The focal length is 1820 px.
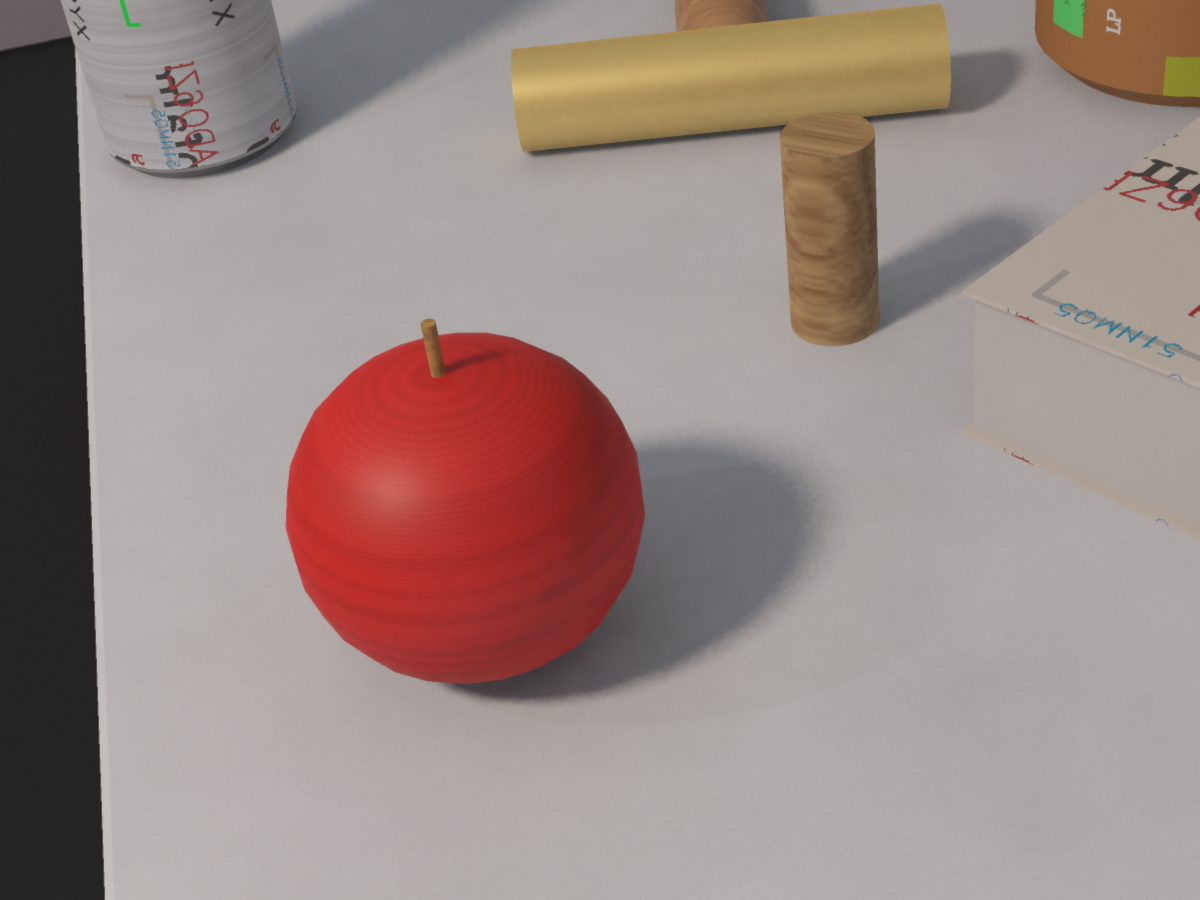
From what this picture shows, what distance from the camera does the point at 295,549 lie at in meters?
0.307

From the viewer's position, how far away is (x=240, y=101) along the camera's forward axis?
47.9 cm

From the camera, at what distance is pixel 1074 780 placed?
292 mm

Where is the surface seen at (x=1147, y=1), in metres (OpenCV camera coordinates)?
(0.132, -0.108, 0.440)

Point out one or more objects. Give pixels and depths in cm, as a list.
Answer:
- hammer (730, 74): 45.8 cm

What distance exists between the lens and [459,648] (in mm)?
297

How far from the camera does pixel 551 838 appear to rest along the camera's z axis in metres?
0.295

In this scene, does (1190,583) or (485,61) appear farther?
(485,61)

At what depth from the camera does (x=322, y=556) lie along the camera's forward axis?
298mm

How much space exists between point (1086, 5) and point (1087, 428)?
15.7 cm

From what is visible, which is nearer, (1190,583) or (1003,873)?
(1003,873)

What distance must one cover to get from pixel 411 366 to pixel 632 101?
17.8 centimetres

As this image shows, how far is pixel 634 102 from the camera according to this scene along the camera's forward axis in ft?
1.512

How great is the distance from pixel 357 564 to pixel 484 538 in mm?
22

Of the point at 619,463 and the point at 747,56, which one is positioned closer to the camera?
the point at 619,463

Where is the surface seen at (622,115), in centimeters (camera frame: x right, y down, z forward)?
(0.6, -8.5, 46.3)

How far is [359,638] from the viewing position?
0.304 metres
